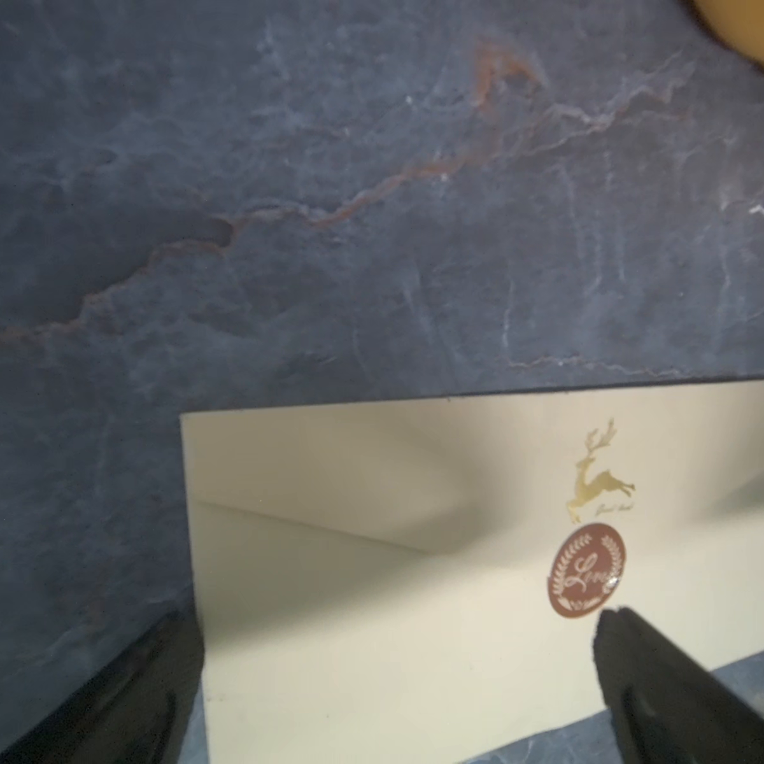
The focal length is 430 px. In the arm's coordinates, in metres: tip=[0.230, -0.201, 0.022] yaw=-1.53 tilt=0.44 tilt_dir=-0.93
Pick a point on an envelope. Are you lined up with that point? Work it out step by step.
Envelope: pixel (419, 539)
Going straight down, the gripper lands at: (373, 577)
Offset right in the picture ≈ 0.013 m
Offset up in the picture ≈ 0.007 m
Picture right, in the arm's axes = (cos(yaw), sin(yaw)) = (cos(-1.53), sin(-1.53)) = (0.041, -0.999)
Picture up, in the arm's axes = (-sin(yaw), cos(yaw)) = (0.999, 0.041)
Move = offset right × picture right + offset up × picture up = 0.013 × (0.041, -0.999) + 0.007 × (0.999, 0.041) = (0.008, -0.013) m
New position = tip + move = (0.230, -0.201) + (0.008, -0.013) = (0.238, -0.214) m
Distance to move = √(0.008² + (-0.013)²) = 0.015 m
Lined up (within 0.02 m)? 0.015 < 0.02, so yes
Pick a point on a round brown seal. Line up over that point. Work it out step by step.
Round brown seal: pixel (589, 563)
Going straight down, the gripper lands at: (373, 577)
Offset right in the picture ≈ 0.072 m
Offset up in the picture ≈ -0.013 m (measured parallel to the ground, though from here the point appears above the landing spot)
Picture right, in the arm's axes = (cos(yaw), sin(yaw)) = (cos(-1.53), sin(-1.53)) = (0.041, -0.999)
Picture up, in the arm's axes = (-sin(yaw), cos(yaw)) = (0.999, 0.041)
Move = offset right × picture right + offset up × picture up = 0.072 × (0.041, -0.999) + (-0.013) × (0.999, 0.041) = (-0.010, -0.072) m
New position = tip + move = (0.230, -0.201) + (-0.010, -0.072) = (0.220, -0.273) m
Distance to move = √((-0.010)² + (-0.072)²) = 0.073 m
Lined up already (within 0.02 m)? 0.073 ≥ 0.02, so no
